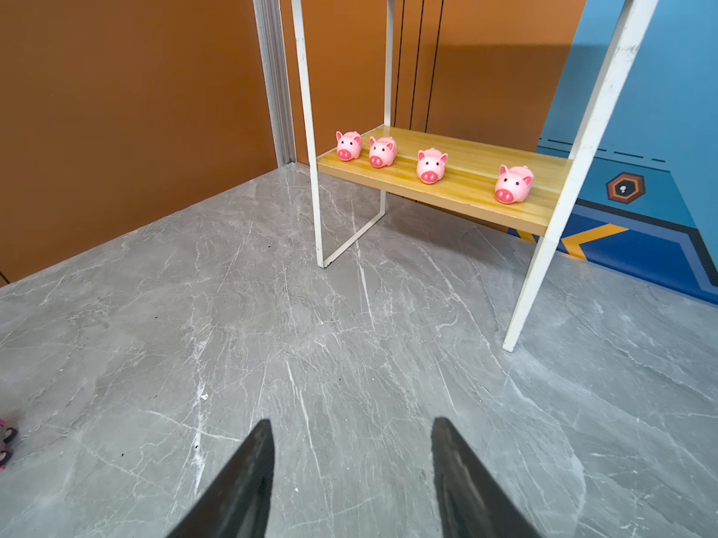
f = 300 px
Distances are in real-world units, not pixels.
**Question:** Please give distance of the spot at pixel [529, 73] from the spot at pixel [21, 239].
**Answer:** approx. 86.9 centimeters

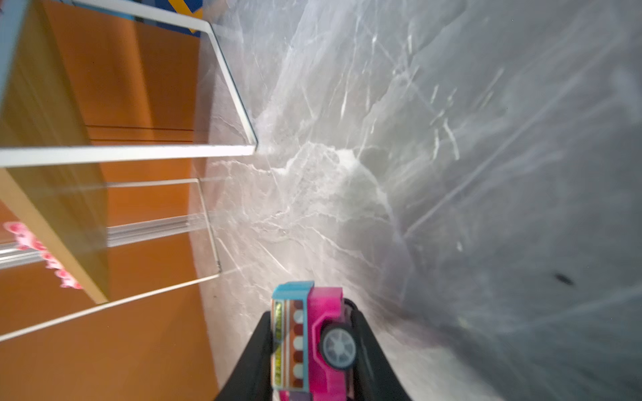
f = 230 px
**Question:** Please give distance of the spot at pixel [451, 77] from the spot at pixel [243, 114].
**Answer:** approx. 19.0 centimeters

